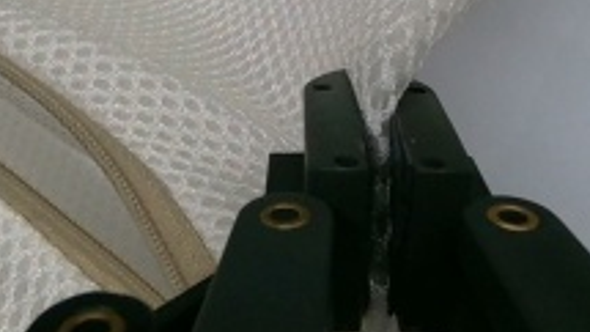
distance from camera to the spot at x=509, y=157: 15.9 centimetres
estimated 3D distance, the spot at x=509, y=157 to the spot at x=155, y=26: 10.2 centimetres
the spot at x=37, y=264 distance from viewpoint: 10.4 centimetres
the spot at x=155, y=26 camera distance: 16.2 centimetres
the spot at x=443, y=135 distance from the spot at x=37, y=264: 7.0 centimetres
